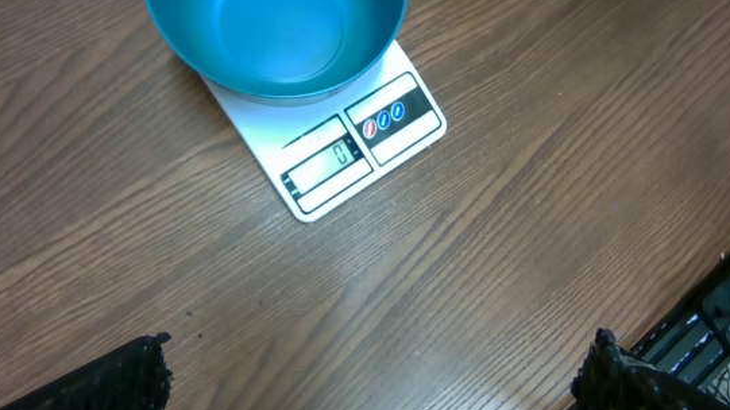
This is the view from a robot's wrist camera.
How much farther than pixel (176,50) is pixel (714,128) from the camera?
A: 79 millimeters
B: 38 millimeters
C: 163 millimeters
=> C
In this picture, how far from the camera is pixel (509,287)?
A: 176 millimeters
B: 825 millimeters
C: 381 millimeters
D: 1786 millimeters
=> C
How far does pixel (551,11) sit from pixel (68,51)?
A: 432 millimeters
B: 251 millimeters
=> A
